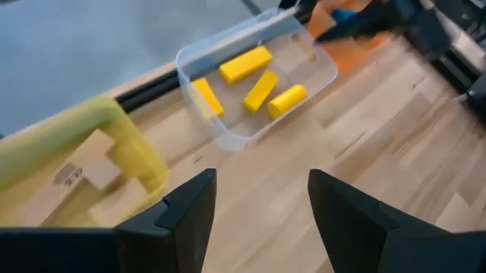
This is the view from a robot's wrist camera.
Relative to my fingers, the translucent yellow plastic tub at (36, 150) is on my left.
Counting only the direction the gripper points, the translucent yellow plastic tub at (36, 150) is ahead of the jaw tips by 15.0 cm.
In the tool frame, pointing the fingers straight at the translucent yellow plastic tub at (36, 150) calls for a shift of 24.0 cm left and 4.8 cm down.
